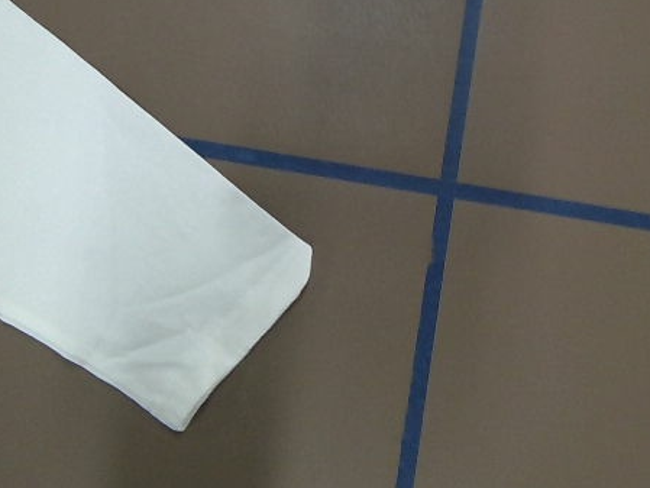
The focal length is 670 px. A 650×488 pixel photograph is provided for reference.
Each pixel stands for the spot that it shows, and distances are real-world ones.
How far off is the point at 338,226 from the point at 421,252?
0.168 feet

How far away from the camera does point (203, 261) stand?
389 mm

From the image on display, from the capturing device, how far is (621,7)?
15.94 inches

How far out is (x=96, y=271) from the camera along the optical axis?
15.30 inches

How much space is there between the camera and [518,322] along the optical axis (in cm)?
38.5

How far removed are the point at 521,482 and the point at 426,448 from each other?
2.22 inches

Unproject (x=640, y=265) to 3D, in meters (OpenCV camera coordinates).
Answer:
(0.185, 0.013, 0.388)

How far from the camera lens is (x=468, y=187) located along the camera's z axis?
0.394 meters

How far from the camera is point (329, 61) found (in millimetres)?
402

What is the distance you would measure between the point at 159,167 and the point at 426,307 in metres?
0.176

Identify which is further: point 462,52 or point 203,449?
point 462,52

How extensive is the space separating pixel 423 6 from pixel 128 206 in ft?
0.706

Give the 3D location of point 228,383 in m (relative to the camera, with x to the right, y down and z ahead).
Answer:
(-0.055, 0.078, 0.382)

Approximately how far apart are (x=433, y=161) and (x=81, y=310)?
22.1 centimetres

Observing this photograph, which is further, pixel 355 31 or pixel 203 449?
pixel 355 31

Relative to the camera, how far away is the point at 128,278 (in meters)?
0.388

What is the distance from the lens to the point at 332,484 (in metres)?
0.376

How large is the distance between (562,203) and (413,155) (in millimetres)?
93

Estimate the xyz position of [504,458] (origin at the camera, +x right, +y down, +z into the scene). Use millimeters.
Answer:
(101, 120, 377)

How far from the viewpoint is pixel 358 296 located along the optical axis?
387 mm
